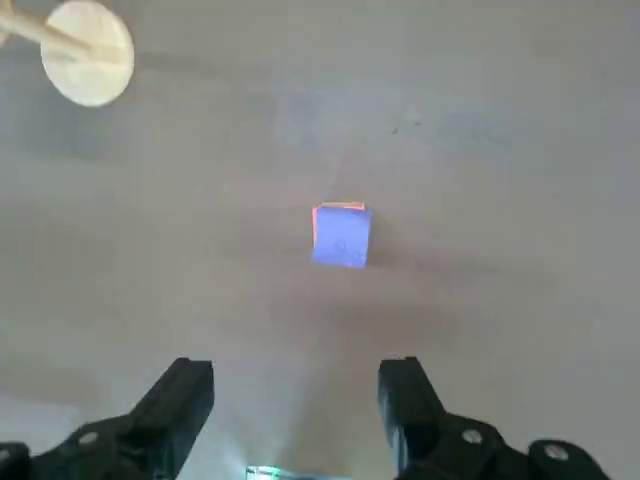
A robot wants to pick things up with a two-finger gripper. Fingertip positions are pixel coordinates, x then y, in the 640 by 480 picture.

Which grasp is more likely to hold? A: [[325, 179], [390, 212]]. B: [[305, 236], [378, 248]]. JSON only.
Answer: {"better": "B", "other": "slips"}

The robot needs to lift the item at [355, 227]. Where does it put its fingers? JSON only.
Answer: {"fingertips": [[307, 230], [378, 235]]}

